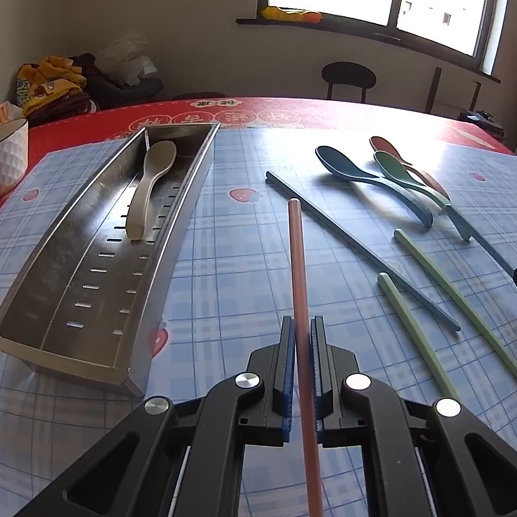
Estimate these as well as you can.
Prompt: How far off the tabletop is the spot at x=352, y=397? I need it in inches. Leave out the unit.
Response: 2.6

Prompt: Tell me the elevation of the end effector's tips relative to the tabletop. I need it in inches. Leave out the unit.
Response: 1.3

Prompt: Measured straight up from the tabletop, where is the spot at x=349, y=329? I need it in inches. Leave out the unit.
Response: 0.0

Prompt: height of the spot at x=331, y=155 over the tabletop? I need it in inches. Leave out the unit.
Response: 0.6

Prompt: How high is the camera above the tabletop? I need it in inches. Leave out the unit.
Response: 5.7

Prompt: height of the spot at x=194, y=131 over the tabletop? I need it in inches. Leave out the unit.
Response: 1.3

